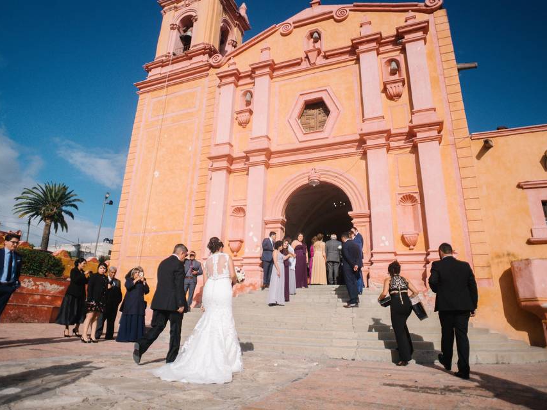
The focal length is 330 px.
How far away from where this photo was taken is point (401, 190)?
9.86m

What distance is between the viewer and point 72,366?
3791mm

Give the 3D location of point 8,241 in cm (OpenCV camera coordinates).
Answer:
(-419, 58, 519)

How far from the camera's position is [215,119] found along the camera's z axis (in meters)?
13.3

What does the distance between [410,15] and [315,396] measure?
12.8 metres

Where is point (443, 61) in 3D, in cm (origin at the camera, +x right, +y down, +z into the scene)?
(555, -468, 1065)

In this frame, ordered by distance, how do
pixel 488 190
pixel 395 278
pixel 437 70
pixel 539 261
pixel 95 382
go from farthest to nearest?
pixel 437 70
pixel 488 190
pixel 539 261
pixel 395 278
pixel 95 382

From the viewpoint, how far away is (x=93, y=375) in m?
3.43

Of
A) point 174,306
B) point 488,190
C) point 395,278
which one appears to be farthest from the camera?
point 488,190

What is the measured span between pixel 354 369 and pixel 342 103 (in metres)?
9.47

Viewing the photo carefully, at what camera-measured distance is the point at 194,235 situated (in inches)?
470

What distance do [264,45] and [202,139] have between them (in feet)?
15.8

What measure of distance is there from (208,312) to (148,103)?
13.3 metres

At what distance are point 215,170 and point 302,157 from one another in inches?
130

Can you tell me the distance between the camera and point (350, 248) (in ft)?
24.7

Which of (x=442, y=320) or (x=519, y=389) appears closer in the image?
(x=519, y=389)

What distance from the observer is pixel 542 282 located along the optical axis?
6.97m

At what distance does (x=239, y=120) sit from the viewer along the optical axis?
12.7m

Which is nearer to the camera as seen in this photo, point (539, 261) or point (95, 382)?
point (95, 382)

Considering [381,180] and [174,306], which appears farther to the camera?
[381,180]

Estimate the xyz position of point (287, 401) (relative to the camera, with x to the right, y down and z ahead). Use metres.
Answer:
(0.12, 1.66, 2.76)

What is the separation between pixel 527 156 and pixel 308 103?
280 inches

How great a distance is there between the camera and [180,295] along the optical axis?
14.5 feet
